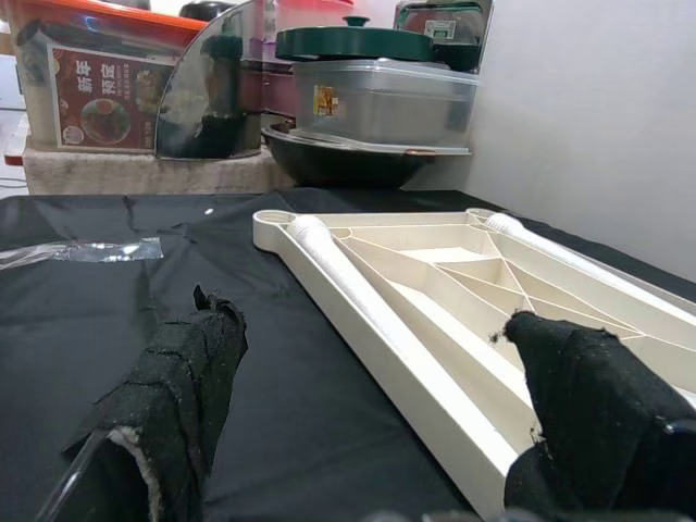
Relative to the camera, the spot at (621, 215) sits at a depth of 68.4 centimetres.
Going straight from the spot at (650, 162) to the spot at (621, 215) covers 8.6 centimetres.
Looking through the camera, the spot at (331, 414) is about 28.1 centimetres away.
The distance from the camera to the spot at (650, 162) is 64.4 centimetres.
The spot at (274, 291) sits 42.2 centimetres from the camera.
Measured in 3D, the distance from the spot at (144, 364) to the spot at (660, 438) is 7.8 centimetres.
